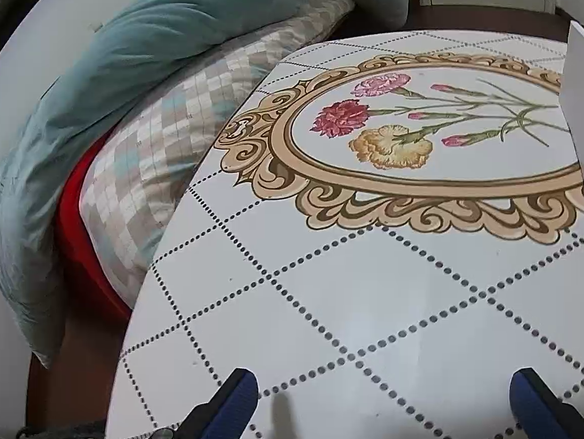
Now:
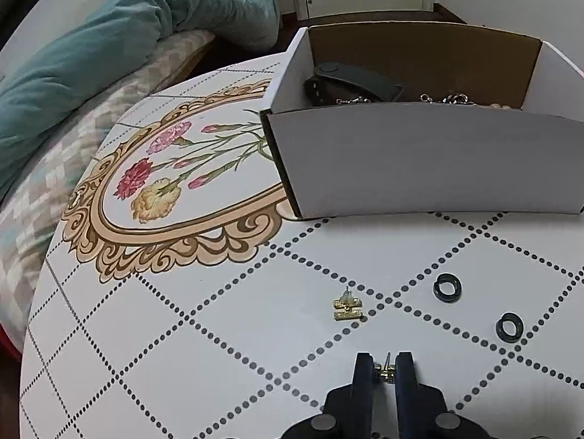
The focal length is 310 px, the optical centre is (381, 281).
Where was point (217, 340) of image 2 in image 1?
[527, 326]
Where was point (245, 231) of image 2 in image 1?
[539, 211]
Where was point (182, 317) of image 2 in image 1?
[474, 293]
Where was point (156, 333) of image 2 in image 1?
[435, 307]
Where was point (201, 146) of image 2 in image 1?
[440, 103]
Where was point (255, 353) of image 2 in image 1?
[567, 345]
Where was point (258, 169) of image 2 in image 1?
[529, 148]
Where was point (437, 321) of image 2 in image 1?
out of view
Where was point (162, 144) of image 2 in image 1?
[375, 90]
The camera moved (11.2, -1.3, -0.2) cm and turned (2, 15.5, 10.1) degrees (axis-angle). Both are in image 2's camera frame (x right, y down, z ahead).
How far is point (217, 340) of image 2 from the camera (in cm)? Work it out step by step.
Match in image 1: (527, 326)
Lens distortion: too large to triangulate
Depth by eye ≈ 13.5 cm
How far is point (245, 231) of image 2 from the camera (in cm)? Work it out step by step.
Match in image 1: (539, 211)
Lens distortion: too large to triangulate
Depth by eye ≈ 16.3 cm
